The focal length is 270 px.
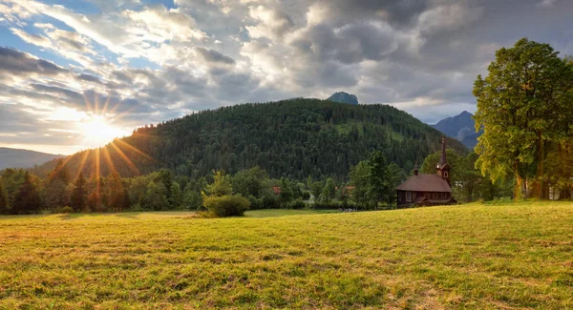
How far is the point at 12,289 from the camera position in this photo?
7.91 m

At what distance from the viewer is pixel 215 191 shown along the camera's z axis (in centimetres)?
4597

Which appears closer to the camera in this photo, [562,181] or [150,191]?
[562,181]

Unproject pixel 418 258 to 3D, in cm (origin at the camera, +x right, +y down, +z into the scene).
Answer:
(510, 401, 1051)

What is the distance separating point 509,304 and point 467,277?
5.15 ft

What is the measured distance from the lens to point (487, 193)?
200 feet

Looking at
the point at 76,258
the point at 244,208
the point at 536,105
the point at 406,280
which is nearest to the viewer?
the point at 406,280

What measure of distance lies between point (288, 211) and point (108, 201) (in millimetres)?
44939

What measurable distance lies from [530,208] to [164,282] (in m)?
26.0

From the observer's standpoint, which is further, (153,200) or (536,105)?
(153,200)

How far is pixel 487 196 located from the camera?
202 ft

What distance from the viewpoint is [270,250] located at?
11742 mm

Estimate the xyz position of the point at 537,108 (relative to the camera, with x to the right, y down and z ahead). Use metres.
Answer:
(25.45, -4.75, 27.69)

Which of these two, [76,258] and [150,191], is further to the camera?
[150,191]

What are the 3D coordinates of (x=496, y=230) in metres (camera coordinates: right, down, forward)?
(11.10, 3.99, 14.44)

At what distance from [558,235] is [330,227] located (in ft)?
36.8

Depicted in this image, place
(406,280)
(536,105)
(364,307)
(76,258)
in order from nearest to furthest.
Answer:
(364,307)
(406,280)
(76,258)
(536,105)

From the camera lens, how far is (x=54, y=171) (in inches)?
2522

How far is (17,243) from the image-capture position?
1328 cm

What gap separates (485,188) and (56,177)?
96.7 m

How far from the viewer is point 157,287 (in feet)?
26.4

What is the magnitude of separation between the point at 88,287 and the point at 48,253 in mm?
5217

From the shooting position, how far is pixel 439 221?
1805 cm
